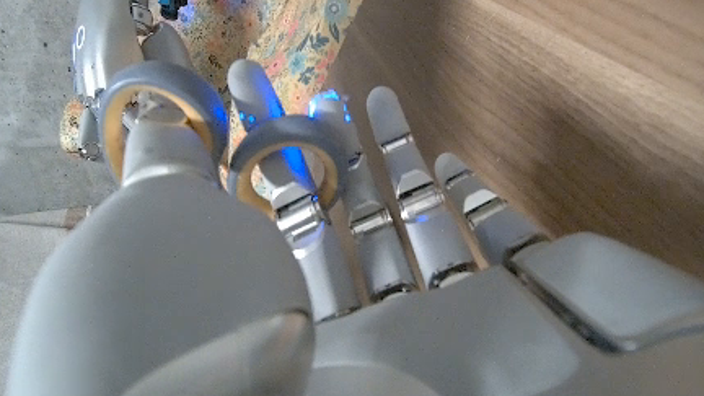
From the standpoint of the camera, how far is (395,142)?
0.13 meters

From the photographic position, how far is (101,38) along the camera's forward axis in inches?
12.28

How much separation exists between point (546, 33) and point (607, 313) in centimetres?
18.6

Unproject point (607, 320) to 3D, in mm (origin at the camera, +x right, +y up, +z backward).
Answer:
(42, -19, -60)

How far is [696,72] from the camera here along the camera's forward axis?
13.7 centimetres

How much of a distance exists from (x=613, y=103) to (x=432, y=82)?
0.599 ft

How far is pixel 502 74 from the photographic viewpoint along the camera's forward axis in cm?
24.2

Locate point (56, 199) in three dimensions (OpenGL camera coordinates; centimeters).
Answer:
(-79.3, -0.4, -95.7)

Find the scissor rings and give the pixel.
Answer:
(271, 158)

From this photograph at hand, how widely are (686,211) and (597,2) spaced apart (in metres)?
0.10

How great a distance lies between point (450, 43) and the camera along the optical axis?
0.984 feet

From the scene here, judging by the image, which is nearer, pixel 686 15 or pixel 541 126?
pixel 686 15

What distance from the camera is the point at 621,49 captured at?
0.16 meters

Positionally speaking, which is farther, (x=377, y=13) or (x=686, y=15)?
(x=377, y=13)

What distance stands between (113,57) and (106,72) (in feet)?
0.05

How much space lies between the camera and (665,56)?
0.15 m

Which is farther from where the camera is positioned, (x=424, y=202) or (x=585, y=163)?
(x=585, y=163)

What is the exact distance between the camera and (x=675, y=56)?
143 millimetres
